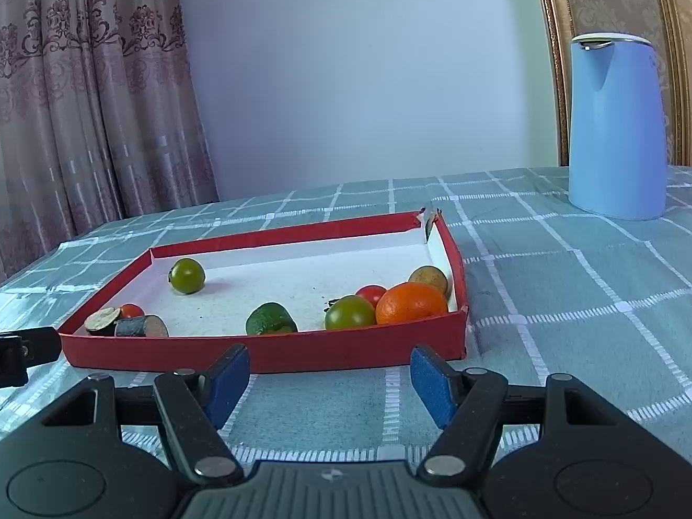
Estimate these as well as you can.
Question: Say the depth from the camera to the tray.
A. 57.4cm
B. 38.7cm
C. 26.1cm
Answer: B.

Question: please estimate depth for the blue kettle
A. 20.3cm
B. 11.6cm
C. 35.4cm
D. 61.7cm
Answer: C.

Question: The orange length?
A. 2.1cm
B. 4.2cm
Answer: B.

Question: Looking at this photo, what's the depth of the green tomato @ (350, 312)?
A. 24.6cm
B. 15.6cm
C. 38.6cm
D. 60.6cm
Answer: A.

